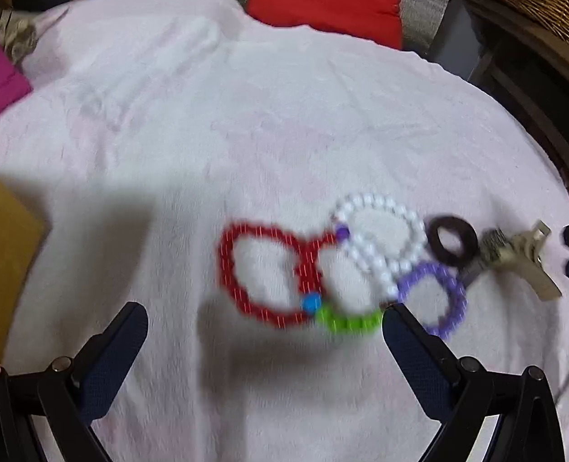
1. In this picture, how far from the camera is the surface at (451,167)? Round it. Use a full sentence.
The estimated depth of the surface at (451,167) from the camera is 24 centimetres.
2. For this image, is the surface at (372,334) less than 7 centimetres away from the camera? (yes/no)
no
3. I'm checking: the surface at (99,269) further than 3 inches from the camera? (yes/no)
yes
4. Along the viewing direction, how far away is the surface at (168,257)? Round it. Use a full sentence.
Relative to the camera, the surface at (168,257) sits at a depth of 15 centimetres.
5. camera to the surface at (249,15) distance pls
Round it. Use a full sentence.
From where the picture was taken, the surface at (249,15) is about 51 centimetres away.
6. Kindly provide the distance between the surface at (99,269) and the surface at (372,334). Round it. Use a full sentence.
The Euclidean distance from the surface at (99,269) to the surface at (372,334) measures 16 centimetres.
